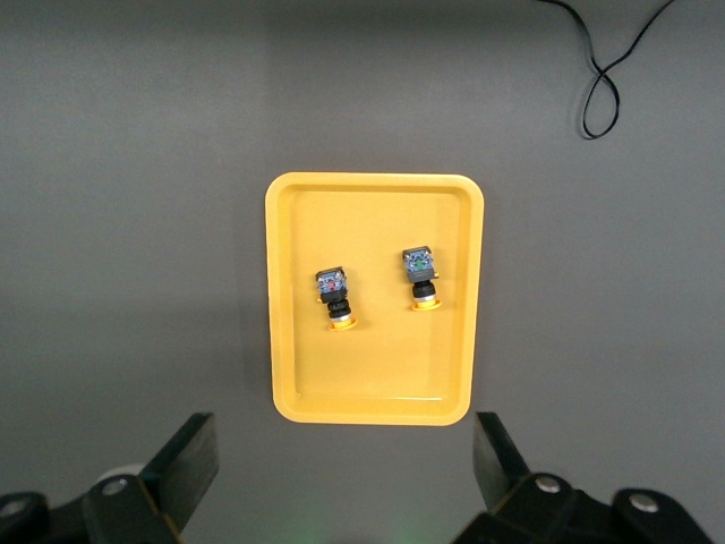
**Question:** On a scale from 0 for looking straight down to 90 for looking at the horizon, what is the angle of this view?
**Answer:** 13 deg.

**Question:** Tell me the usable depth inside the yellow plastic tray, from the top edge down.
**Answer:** 3 cm.

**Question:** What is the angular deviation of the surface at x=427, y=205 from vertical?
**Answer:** 90 deg.

